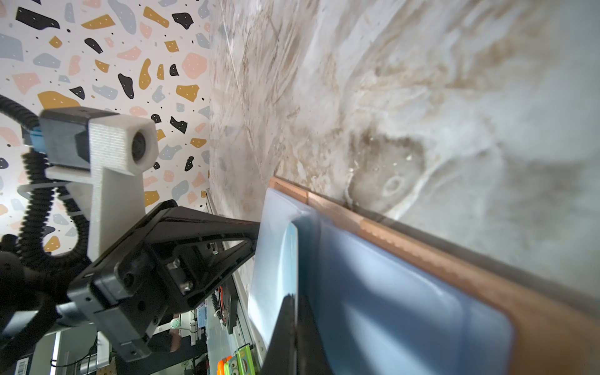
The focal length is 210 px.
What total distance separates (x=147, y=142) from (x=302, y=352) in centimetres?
15.0

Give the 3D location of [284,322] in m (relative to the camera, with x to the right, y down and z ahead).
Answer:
(-0.004, 0.046, 0.075)

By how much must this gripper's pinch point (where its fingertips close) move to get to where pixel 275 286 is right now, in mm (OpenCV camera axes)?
(-13, 11, 44)

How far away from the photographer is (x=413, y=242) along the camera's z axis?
67 mm

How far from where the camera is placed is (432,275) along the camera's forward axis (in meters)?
0.061

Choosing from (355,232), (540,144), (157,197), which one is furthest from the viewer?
(157,197)

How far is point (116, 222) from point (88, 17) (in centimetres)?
55.8

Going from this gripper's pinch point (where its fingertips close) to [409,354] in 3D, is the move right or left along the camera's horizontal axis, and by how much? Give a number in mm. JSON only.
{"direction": "right", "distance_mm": 35}

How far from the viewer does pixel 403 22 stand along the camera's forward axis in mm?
69

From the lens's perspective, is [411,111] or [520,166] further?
[411,111]

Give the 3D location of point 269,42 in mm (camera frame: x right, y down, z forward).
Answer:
(-22, -108, 169)

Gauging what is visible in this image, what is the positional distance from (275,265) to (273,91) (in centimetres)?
12.1

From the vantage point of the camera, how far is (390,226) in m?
0.075

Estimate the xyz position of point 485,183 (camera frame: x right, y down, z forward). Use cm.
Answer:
(4.6, -0.1, 5.1)

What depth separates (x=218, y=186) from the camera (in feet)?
1.375

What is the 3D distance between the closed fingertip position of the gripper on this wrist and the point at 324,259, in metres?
0.024

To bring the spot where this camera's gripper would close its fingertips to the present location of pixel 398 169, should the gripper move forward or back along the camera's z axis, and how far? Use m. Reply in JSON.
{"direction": "back", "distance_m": 0.023}

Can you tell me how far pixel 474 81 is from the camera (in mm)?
52

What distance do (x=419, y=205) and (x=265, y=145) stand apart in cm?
13.9

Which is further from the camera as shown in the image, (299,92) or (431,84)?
(299,92)

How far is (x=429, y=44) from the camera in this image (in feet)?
0.202

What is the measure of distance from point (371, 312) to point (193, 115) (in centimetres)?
62.1

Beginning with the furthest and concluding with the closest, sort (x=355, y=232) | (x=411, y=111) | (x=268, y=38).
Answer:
(x=268, y=38), (x=355, y=232), (x=411, y=111)

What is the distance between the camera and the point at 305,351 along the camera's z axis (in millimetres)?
64

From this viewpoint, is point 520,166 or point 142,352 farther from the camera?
point 142,352

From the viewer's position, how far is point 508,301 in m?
0.047

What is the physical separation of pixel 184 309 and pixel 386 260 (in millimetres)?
159
